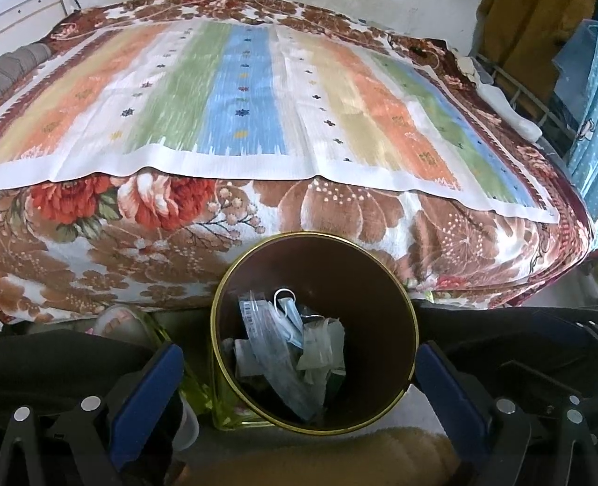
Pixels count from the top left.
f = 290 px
Depth of the spot at <242, 138> from the viewer?
around 37.4 centimeters
Depth of the spot at <143, 295> from the viewer?
around 47.6 centimeters
Depth of the spot at <220, 32> from the viewer?
around 69.7 centimeters
Depth of the spot at <104, 162> from the viewer?
around 28.9 centimeters
Depth of the spot at <462, 233> from the viewer?
around 41.4 centimeters
